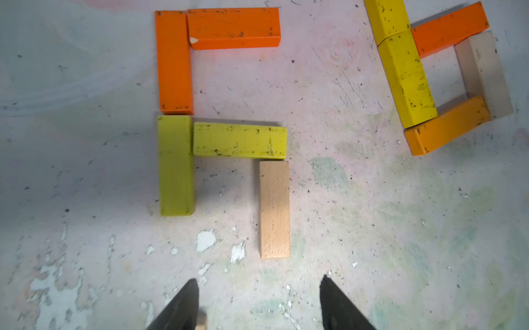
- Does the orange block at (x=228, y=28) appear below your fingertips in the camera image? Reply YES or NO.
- NO
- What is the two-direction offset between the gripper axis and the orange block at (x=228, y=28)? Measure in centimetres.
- left 2.9 cm, then up 12.6 cm
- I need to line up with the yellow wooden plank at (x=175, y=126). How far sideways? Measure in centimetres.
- left 7.8 cm
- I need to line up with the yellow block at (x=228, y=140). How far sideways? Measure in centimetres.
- left 2.9 cm
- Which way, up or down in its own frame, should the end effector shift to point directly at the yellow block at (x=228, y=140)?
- up
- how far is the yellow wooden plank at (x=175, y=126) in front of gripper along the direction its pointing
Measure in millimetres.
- 110 mm
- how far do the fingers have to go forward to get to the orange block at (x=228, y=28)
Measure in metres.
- 0.156 m
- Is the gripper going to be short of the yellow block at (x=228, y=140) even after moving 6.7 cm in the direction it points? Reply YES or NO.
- YES
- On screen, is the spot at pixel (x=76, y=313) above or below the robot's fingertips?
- below
